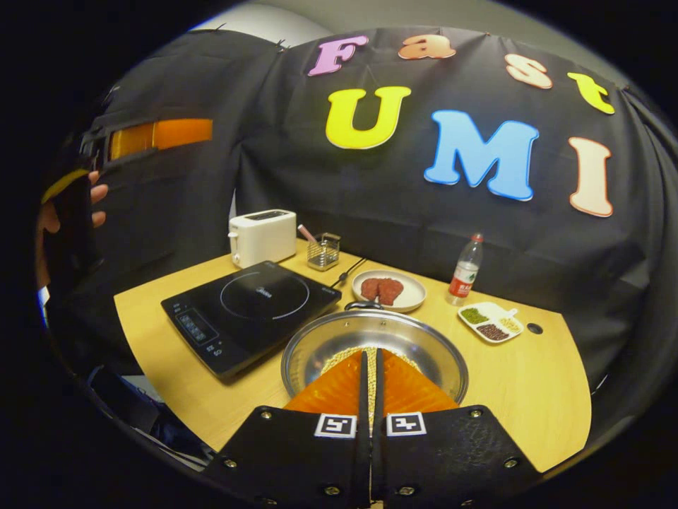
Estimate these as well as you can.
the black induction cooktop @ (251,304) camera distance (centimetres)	42.8
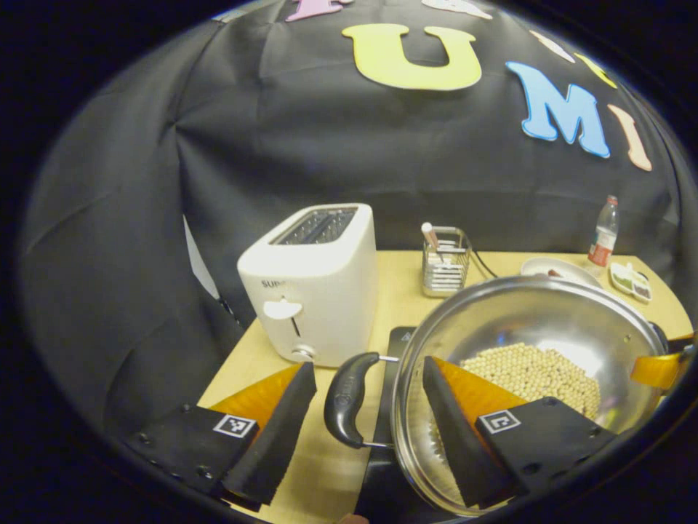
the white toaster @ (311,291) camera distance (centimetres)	19.5
